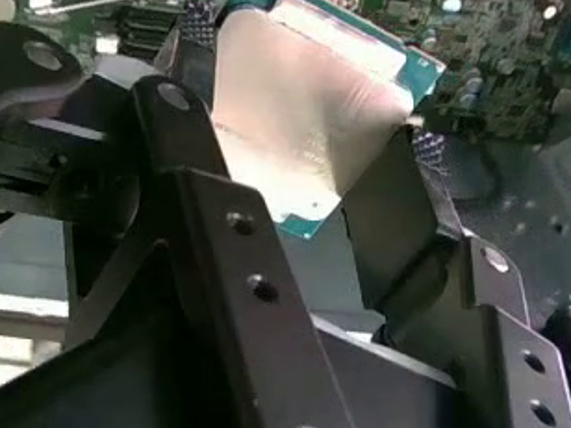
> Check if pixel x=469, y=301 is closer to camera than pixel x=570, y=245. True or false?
true
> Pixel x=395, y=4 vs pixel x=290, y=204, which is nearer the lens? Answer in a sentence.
That would be pixel x=290, y=204.
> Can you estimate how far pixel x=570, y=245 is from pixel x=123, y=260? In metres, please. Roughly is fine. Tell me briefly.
roughly 0.24 m
